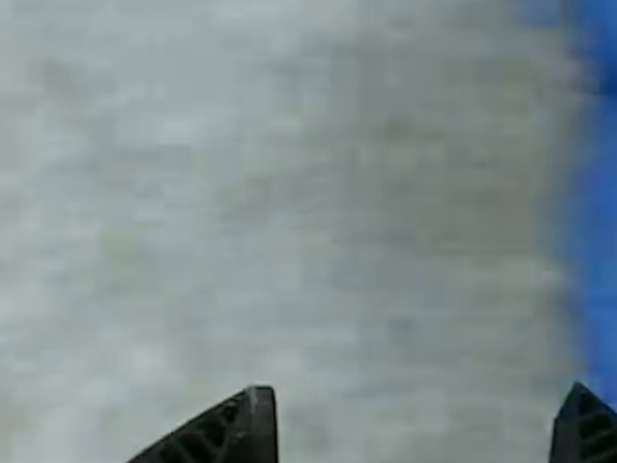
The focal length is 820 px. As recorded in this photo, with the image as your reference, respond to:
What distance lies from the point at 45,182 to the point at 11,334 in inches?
1.44

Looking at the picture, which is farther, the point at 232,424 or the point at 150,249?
the point at 150,249

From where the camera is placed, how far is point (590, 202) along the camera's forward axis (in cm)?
20.7

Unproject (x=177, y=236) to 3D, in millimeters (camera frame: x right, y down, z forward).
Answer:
(-32, 1, 197)

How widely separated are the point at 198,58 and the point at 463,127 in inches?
2.62

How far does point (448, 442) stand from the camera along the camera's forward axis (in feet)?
0.673

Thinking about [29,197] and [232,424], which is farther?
[29,197]

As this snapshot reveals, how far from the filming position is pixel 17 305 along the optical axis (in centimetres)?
19.3

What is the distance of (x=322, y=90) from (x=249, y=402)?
9.9 centimetres

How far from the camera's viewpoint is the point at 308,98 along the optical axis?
201 mm

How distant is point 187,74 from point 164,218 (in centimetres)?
3.5

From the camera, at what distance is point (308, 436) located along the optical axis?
201 millimetres

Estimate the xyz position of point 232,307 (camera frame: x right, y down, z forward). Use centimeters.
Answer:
(-1.8, 1.8, 19.9)

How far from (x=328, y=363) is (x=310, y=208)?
0.039m

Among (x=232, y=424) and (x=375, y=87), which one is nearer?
(x=232, y=424)

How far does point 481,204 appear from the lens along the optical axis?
0.205 metres

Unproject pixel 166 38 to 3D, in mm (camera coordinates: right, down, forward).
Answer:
(-34, -46, 198)

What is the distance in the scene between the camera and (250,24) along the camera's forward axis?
200 mm

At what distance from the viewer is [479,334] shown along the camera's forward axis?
0.675 ft

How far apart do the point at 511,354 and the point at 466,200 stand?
0.133 ft

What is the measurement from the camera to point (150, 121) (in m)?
0.197
